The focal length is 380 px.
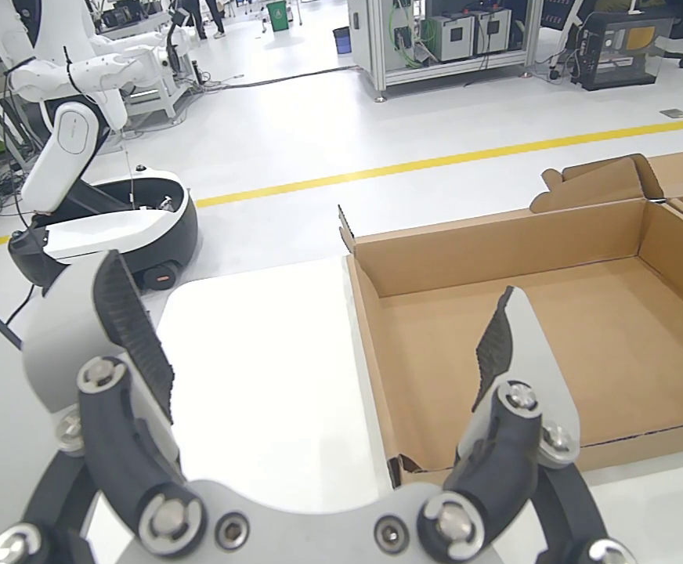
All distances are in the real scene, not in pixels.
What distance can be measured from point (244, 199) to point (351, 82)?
6.078ft

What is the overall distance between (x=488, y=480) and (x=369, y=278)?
0.345 metres

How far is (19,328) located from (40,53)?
1.128 meters

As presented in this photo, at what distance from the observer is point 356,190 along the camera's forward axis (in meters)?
1.949

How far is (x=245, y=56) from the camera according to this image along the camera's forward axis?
437.5 cm

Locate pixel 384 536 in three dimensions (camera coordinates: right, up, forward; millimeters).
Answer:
(7, -42, 63)

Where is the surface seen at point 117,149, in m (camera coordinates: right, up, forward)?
(-1.864, 1.110, 2.918)

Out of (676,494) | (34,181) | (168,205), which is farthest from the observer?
(168,205)

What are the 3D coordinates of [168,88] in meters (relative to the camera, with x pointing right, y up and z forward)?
(-1.560, 1.752, 3.172)

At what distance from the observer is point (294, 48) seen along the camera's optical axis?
4.395m

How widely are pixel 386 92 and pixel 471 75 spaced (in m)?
0.688

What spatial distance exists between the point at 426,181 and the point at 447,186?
0.368 feet

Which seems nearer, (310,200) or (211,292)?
(211,292)

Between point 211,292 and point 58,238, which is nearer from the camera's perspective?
point 211,292

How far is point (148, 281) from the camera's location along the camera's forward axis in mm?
1493

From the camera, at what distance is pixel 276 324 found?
0.420 m

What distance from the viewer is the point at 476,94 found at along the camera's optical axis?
104.24 inches

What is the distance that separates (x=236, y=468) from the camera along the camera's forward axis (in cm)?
30.8

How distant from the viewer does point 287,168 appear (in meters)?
2.232

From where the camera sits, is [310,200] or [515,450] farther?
[310,200]

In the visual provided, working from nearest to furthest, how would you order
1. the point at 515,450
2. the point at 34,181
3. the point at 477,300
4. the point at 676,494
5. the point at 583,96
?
the point at 515,450 < the point at 676,494 < the point at 477,300 < the point at 34,181 < the point at 583,96

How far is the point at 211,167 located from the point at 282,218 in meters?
0.899

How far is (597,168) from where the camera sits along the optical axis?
0.454 m
